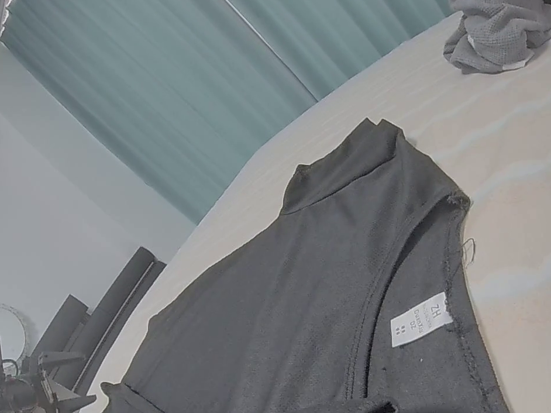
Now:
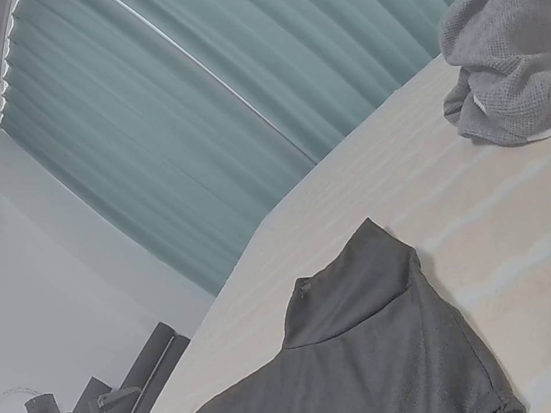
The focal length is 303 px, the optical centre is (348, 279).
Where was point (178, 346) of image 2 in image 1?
[156, 270]
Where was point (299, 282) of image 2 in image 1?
[299, 168]
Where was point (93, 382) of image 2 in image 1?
[70, 300]
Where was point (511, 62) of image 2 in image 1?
[497, 7]
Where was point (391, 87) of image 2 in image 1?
[399, 36]
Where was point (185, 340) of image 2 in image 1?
[162, 264]
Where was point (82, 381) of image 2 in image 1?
[59, 299]
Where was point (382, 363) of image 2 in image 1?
[367, 199]
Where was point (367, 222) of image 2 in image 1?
[365, 121]
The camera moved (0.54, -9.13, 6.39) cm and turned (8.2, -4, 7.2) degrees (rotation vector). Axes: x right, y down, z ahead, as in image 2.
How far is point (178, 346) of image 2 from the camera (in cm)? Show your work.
Match in image 1: (156, 270)
Lens distortion: too large to triangulate
Estimated depth ≈ 216.1 cm
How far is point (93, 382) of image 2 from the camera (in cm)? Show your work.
Match in image 1: (70, 300)
Lens distortion: too large to triangulate
Estimated depth ≈ 164.6 cm
